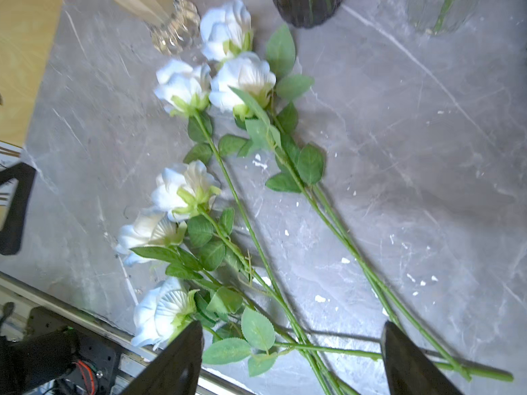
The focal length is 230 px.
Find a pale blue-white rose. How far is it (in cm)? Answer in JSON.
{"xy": [225, 23], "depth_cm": 29.5}
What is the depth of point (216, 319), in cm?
29.9
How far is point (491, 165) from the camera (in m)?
0.250
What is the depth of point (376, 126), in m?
0.288
